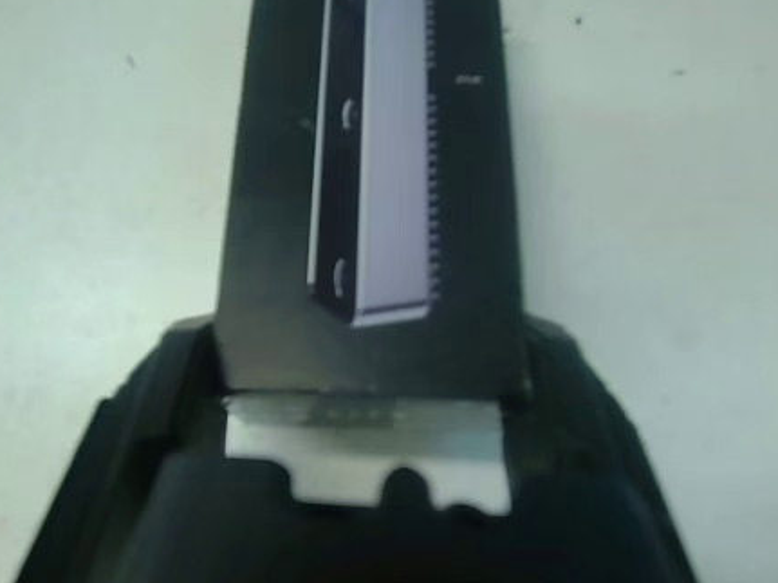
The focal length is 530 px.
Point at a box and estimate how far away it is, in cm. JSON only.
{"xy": [370, 284], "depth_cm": 9.7}
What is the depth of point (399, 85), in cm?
10.9
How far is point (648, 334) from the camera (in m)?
0.129
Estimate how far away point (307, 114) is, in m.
0.108
